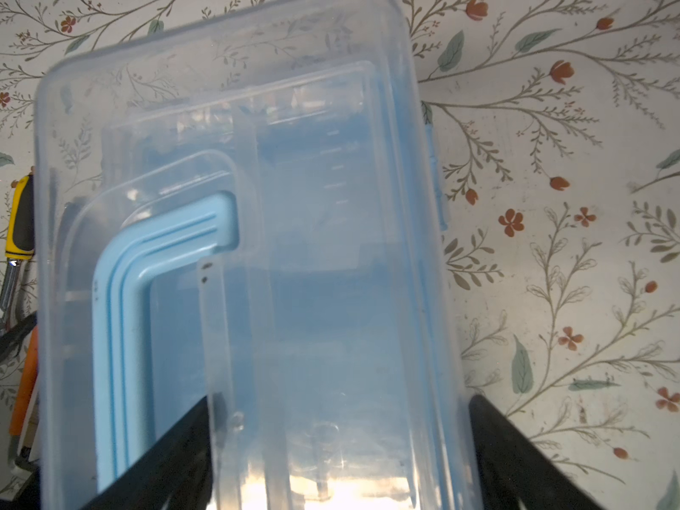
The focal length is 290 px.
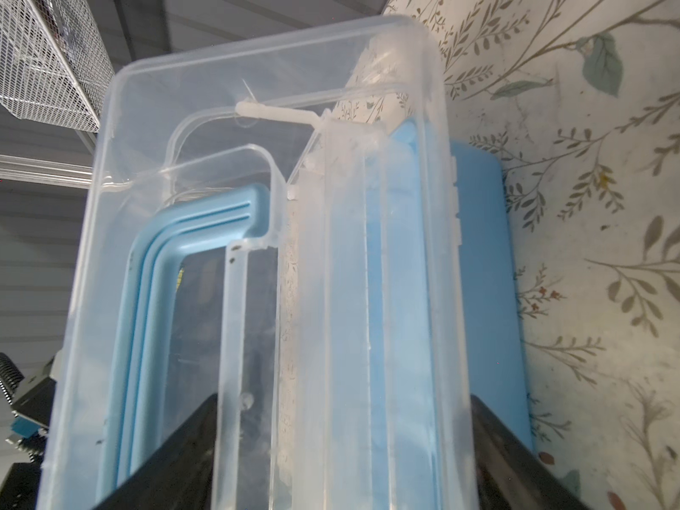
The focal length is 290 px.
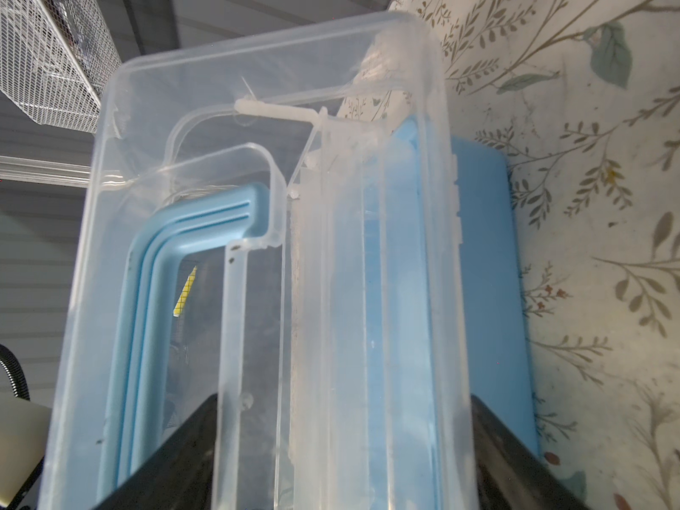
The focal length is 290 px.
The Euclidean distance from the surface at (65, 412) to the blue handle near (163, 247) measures 6.1 centimeters.
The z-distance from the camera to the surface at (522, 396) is 16.2 centimeters.
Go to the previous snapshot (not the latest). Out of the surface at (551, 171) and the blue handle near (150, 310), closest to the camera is the blue handle near (150, 310).
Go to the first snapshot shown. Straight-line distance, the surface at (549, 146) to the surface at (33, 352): 42.5 centimeters.
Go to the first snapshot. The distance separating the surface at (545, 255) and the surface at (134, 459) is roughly 23.6 centimeters.
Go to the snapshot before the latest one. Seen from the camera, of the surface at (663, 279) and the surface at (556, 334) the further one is the surface at (556, 334).
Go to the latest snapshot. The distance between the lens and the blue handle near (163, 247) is 10.9 centimeters.
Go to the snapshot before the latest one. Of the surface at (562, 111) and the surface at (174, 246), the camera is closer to the surface at (174, 246).
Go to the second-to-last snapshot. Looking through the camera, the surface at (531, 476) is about 6.1 centimeters away.
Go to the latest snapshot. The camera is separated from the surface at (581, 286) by 14.4 centimeters.
